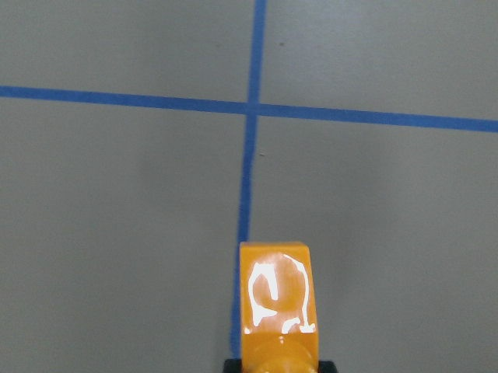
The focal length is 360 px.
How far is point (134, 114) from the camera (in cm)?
30.6
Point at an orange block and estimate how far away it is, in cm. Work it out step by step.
Location: (278, 333)
Edge pixels: (240, 307), (315, 307)
Size in the image = 315 − 240 = 75 px
True size ≈ 3.1 cm
Depth = focal length × true size ÷ size in the image = 360 × 3.1 ÷ 75 = 14.9 cm
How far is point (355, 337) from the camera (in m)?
0.287
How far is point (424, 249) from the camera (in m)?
0.288
